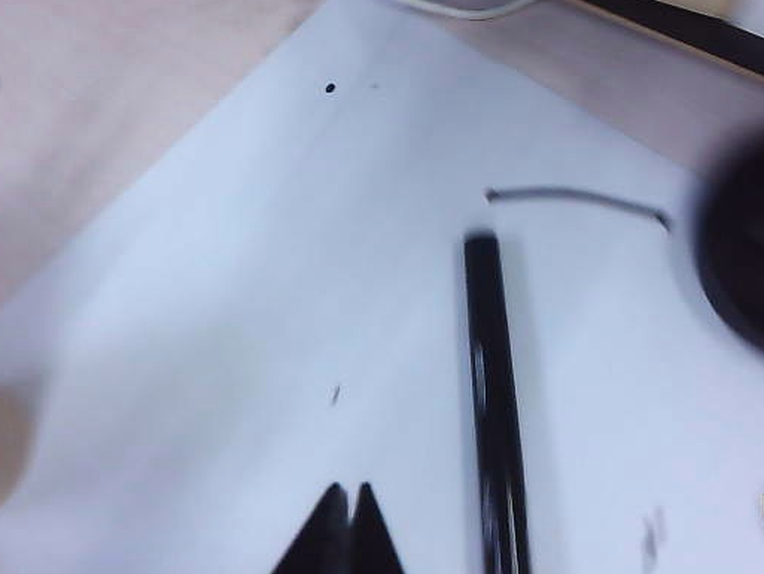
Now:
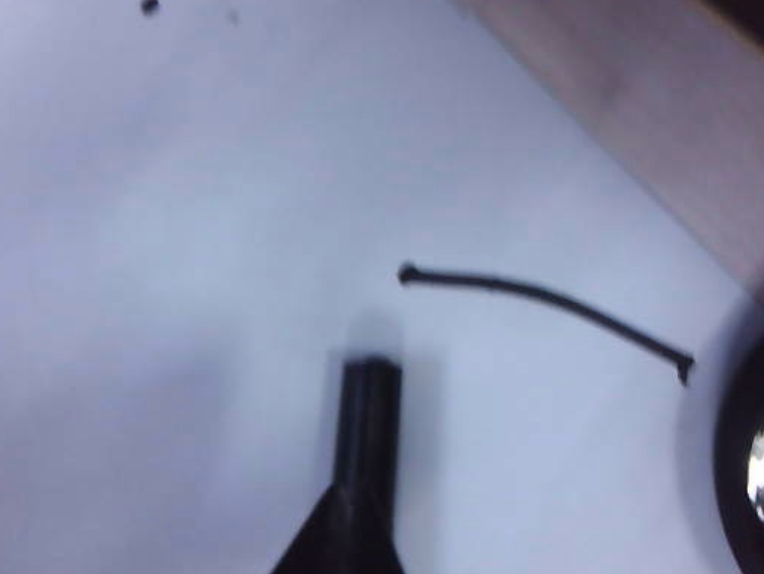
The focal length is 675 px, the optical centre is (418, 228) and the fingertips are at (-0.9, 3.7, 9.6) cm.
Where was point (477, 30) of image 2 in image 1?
[513, 74]
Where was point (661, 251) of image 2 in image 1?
[639, 162]
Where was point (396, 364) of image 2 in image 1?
[493, 237]
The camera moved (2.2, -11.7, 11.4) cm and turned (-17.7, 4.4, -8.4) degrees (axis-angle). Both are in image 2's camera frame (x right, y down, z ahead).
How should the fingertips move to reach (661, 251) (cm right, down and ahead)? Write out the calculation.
Same point in image 1: (639, 162)
Lens distortion: small
With the camera's turn undone = (639, 162) rotated by (17.7, -4.4, 8.4) degrees = (620, -25)
Shift in y = -25 − 251 = -276 px
Pixels from centre = -25 − 228 = -253 px
Depth = (focal length × move down − pixels from centre × move ahead) / shift = (675 × (-11.7) − (-253) × 11.4) / (-276) = (-7897.5 − (-2884.2)) / (-276) = -5013.3 / (-276) = 18.2 cm
Right of the camera = (x − centre x) × depth / focal length = (661 − 418) × 18.2 / 675 = 6.6 cm
Down from the camera = (y − centre y) × depth / focal length = (251 − 228) × 18.2 / 675 = 0.6 cm
From the fingertips = (right, down, depth) − fingertips = (6.6, 0.6, 18.2) − (-0.9, 3.7, 9.6) = (7.5, -3.1, 8.6) cm
Would the fingertips close on that exact spot? no
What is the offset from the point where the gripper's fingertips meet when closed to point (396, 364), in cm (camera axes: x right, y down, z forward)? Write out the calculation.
Same point in image 1: (493, 237)
Lens distortion: small
With the camera's turn undone = (493, 237) rotated by (17.7, -4.4, 8.4) degrees = (456, 31)
Shift in y = 31 − 364 = -333 px
Pixels from centre = 31 − 228 = -197 px
Depth = (focal length × move down − pixels from centre × move ahead) / shift = (675 × (-11.7) − (-197) × 11.4) / (-333) = (-7897.5 − (-2245.8)) / (-333) = -5651.7 / (-333) = 17.0 cm
Right of the camera = (x − centre x) × depth / focal length = (396 − 418) × 17.0 / 675 = -0.6 cm
Down from the camera = (y − centre y) × depth / focal length = (364 − 228) × 17.0 / 675 = 3.4 cm
From the fingertips = (right, down, depth) − fingertips = (-0.6, 3.4, 17.0) − (-0.9, 3.7, 9.6) = (0.3, -0.3, 7.4) cm
Would the fingertips close on that exact spot? no
